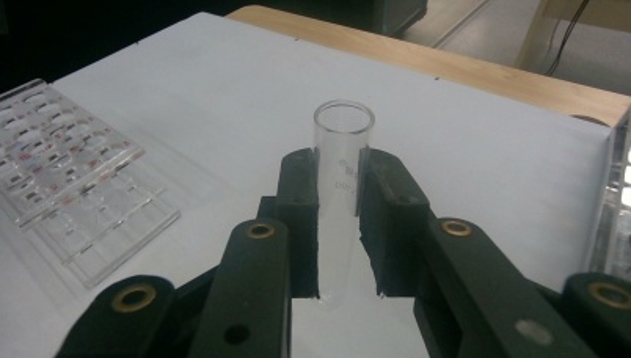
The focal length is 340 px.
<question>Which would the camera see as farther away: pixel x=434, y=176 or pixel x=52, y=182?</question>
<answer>Pixel x=434, y=176.</answer>
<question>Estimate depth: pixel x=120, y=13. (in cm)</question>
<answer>About 79.8 centimeters.</answer>
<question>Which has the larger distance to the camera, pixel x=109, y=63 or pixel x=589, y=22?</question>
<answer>Pixel x=589, y=22.</answer>
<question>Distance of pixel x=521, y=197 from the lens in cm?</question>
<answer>About 26.1 centimeters.</answer>
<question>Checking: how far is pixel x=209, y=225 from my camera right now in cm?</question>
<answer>About 26.1 centimeters.</answer>
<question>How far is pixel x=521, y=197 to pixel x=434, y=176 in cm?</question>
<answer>About 6.6 centimeters.</answer>
